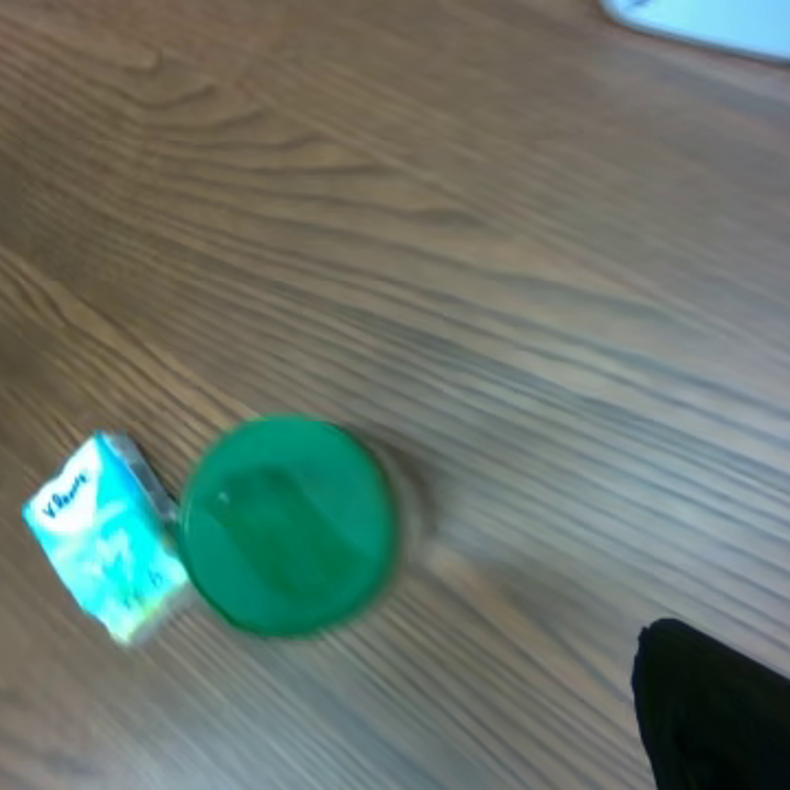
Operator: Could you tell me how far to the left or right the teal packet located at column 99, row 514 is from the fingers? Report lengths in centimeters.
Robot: Left by 8.1 cm.
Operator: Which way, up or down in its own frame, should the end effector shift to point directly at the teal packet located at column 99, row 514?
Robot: Down.
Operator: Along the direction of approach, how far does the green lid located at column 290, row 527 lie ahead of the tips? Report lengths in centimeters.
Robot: 10.1 cm.
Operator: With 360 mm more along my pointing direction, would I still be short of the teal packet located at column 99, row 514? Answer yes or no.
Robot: No.
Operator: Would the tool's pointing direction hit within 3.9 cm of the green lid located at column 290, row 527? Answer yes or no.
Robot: No.
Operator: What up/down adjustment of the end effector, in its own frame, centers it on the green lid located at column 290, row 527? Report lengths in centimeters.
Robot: Down by 5.1 cm.
